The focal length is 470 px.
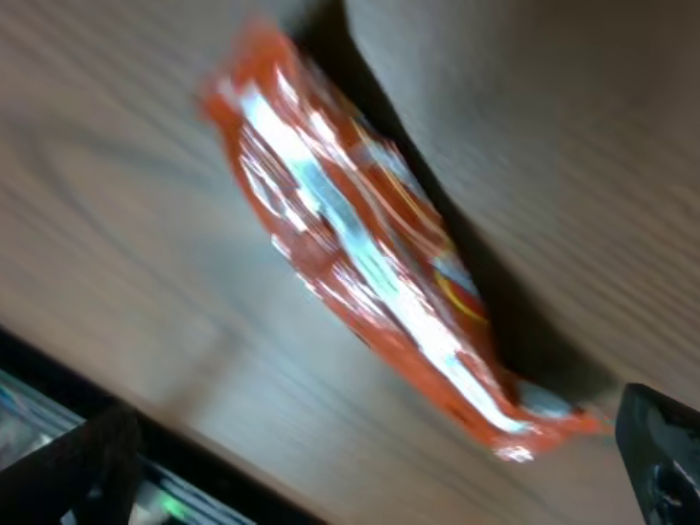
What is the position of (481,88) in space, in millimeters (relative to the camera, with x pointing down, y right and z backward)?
(-48, 36, -127)

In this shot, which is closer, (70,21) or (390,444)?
(70,21)

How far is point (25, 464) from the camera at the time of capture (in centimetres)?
7.1

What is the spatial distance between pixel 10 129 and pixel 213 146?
0.318 ft

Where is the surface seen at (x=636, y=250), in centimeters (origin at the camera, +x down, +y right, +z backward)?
(-0.4, 8.6, -13.8)

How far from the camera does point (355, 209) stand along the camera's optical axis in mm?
140

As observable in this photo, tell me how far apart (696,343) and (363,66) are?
0.14 meters

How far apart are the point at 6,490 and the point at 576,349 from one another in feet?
0.53

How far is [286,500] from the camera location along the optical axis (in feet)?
1.01

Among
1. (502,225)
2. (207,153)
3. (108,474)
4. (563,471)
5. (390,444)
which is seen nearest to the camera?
(108,474)

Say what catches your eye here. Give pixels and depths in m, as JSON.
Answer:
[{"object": "packet", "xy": [371, 292], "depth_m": 0.149}]

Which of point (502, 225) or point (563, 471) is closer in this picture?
point (502, 225)

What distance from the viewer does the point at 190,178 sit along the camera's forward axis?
18.1 cm

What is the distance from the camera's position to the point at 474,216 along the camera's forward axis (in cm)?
15.0

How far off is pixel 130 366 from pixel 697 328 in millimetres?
275

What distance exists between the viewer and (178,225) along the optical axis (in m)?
0.20

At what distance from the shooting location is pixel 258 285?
20.2 cm

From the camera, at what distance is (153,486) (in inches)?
12.57
